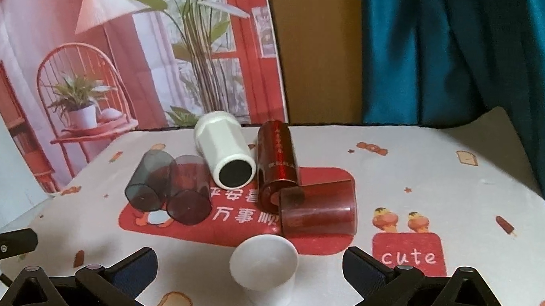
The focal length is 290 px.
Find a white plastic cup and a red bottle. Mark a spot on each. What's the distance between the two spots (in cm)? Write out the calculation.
White plastic cup: at (222, 145), depth ~ 43.1 cm
Red bottle: at (277, 167), depth ~ 38.4 cm
Offset in the image plane ~ 8.8 cm
Depth offset = 43.1 - 38.4 = 4.7 cm
Total distance = sqrt(offset in the image plane**2 + depth offset**2) = sqrt(8.8**2 + 4.7**2) = 10.0 cm
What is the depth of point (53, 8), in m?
0.62
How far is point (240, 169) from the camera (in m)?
0.43
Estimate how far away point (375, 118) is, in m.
0.54
